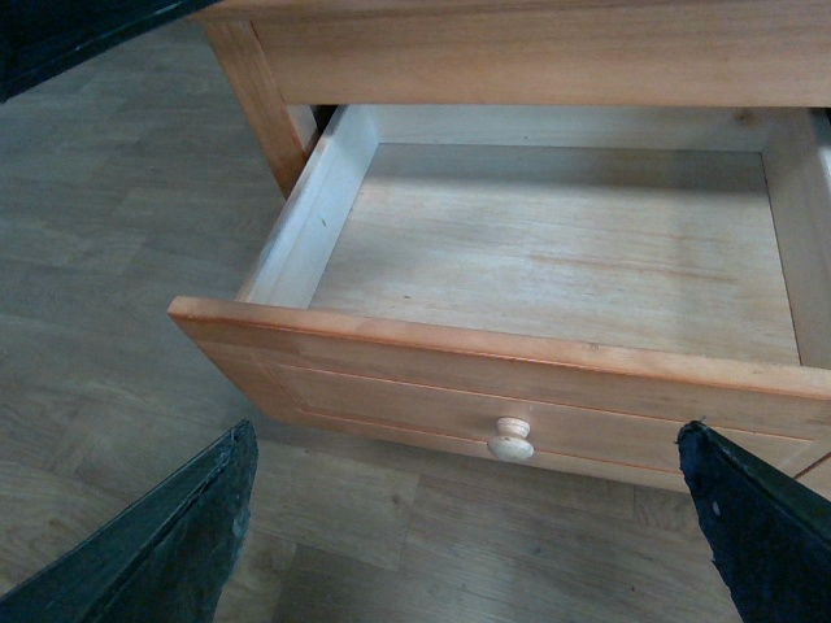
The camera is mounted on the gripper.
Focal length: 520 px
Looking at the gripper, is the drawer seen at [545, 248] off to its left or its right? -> right
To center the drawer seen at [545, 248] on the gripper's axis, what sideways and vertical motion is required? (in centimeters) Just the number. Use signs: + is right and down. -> [9.0, 8.2]
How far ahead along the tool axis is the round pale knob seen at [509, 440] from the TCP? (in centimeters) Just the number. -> 12.7
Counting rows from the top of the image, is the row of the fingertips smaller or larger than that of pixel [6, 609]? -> smaller
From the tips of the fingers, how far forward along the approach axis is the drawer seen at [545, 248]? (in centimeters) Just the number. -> 29.3
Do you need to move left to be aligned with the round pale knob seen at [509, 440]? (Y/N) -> N
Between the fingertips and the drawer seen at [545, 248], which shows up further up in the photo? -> the drawer seen at [545, 248]
